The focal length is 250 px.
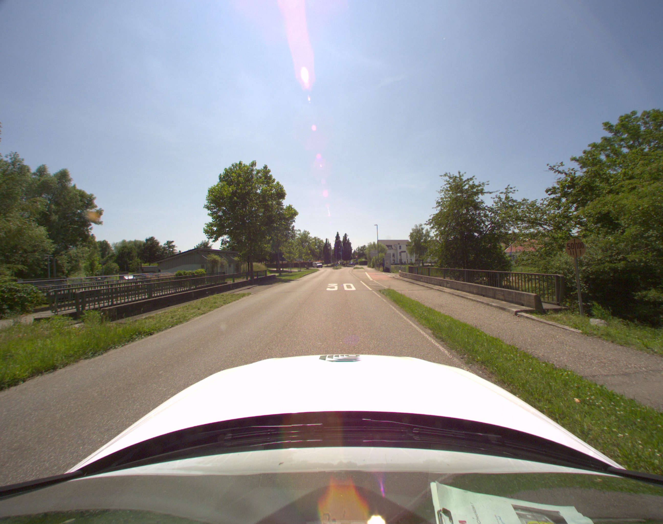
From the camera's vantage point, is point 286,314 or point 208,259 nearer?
point 286,314

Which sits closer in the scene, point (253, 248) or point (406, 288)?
point (406, 288)

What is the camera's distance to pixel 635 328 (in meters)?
5.71

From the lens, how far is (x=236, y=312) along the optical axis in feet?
26.9

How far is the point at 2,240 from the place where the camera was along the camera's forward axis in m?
19.5

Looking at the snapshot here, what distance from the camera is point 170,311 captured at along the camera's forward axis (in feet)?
27.9

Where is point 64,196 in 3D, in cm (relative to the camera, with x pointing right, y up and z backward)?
(-3515, 822, -3209)

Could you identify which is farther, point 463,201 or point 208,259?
point 208,259

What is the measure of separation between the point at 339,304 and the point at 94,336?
6265 millimetres

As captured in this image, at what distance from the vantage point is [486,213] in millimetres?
20033

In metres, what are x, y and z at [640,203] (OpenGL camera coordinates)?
(7.21, 1.33, -5.88)

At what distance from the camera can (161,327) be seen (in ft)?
20.9

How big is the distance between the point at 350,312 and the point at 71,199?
43.6m

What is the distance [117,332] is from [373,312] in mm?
6230

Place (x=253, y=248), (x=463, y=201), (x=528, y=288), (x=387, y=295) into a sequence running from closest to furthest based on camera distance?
(x=528, y=288) < (x=387, y=295) < (x=463, y=201) < (x=253, y=248)

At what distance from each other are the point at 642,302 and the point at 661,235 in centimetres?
222

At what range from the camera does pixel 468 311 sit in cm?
749

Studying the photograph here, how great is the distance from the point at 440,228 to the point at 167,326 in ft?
70.9

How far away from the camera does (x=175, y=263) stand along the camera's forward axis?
31041mm

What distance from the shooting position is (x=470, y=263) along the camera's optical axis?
19558 millimetres

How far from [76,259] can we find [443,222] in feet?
135

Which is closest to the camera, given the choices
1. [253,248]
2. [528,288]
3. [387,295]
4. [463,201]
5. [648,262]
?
[648,262]

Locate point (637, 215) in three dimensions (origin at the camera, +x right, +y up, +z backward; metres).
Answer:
(7.52, 1.10, -6.19)
